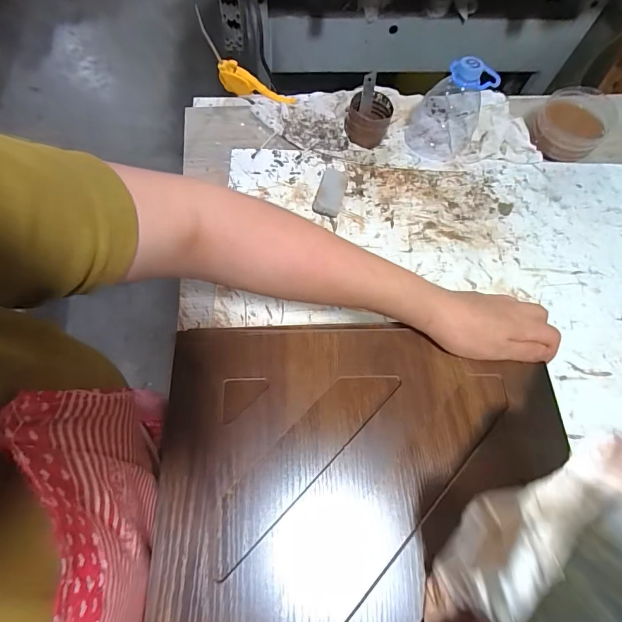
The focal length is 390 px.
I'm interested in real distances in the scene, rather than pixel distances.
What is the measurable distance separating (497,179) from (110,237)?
573mm

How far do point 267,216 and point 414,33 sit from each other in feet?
5.251

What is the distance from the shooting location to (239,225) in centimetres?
27.4

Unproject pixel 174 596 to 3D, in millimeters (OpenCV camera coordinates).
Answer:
(-93, 194, 274)

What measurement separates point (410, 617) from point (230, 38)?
1.408m

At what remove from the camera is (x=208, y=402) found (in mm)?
325

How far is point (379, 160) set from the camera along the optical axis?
587 millimetres

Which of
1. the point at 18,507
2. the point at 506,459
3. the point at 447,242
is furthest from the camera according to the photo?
the point at 447,242

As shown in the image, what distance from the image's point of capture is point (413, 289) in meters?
0.311

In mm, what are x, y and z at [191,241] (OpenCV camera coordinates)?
(-84, -50, 267)

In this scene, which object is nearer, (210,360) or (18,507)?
(18,507)

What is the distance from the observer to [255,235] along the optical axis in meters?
0.280

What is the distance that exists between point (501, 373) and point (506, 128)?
0.462 metres

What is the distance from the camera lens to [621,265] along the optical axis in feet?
1.795

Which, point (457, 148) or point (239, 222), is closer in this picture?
point (239, 222)

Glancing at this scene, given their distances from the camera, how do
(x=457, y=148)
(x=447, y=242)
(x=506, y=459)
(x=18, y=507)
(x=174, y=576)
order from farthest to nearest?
(x=457, y=148) → (x=447, y=242) → (x=506, y=459) → (x=174, y=576) → (x=18, y=507)

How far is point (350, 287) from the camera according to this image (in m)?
0.306

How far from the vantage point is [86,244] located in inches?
8.22

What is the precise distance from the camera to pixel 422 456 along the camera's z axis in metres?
0.324

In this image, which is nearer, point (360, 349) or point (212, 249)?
point (212, 249)

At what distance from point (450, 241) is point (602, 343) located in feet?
0.747

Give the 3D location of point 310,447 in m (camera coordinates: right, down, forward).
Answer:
(-0.001, 0.109, 0.320)

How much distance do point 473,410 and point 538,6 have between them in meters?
1.701
